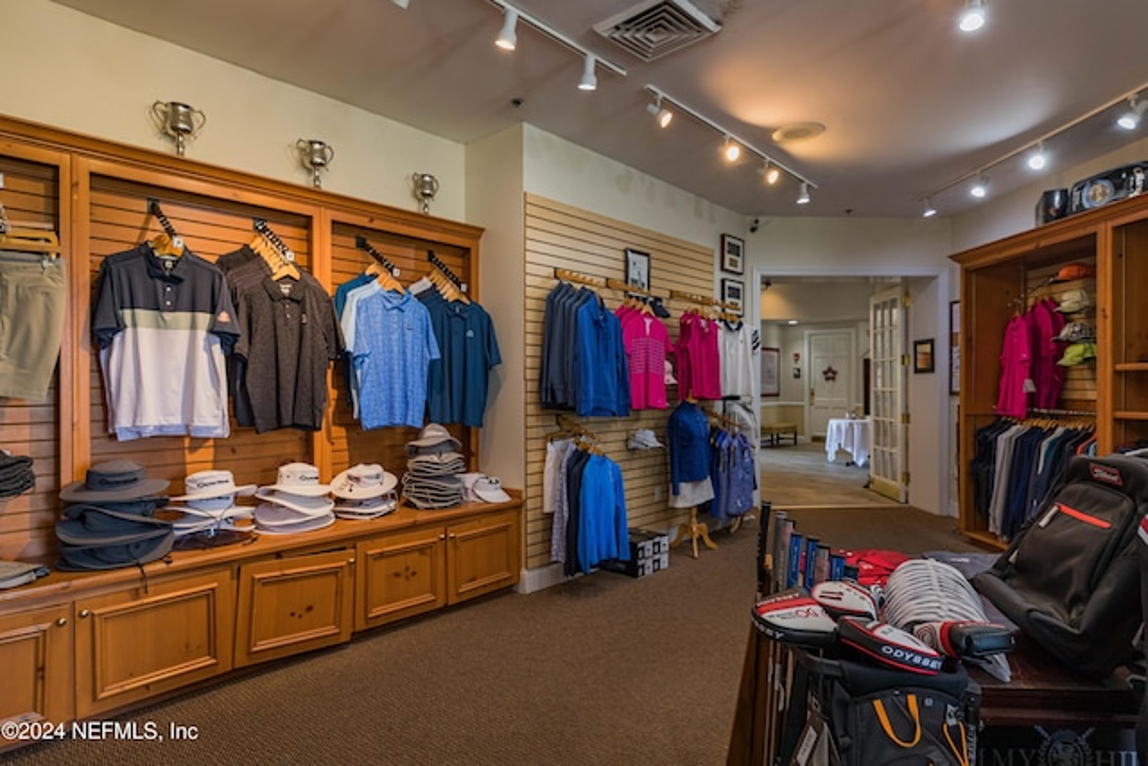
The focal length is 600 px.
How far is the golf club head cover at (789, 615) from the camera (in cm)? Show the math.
Edges: (750, 614), (837, 623)
Real size: about 17.7 cm
Size in pixels = sqrt((837 - 750)^2 + (623 - 614)^2) = 87 px
Distance = focal length * real size / size in pixels = 600 * 17.7 / 87 = 122.1 cm
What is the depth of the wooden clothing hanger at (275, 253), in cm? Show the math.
Edges: (253, 219), (296, 280)
Real size: about 41.9 cm
Size in pixels = sqrt((296 - 253)^2 + (280 - 219)^2) = 75 px
Distance = focal length * real size / size in pixels = 600 * 41.9 / 75 = 335.2 cm
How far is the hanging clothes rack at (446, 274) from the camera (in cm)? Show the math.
Edges: (427, 250), (469, 298)
Real size: about 44.2 cm
Size in pixels = sqrt((469 - 427)^2 + (298 - 250)^2) = 64 px
Distance = focal length * real size / size in pixels = 600 * 44.2 / 64 = 414.4 cm
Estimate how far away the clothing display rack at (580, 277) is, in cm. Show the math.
Edges: (553, 272), (606, 284)
Real size: about 39.3 cm
Size in pixels = sqrt((606 - 553)^2 + (284 - 272)^2) = 54 px
Distance = focal length * real size / size in pixels = 600 * 39.3 / 54 = 436.7 cm
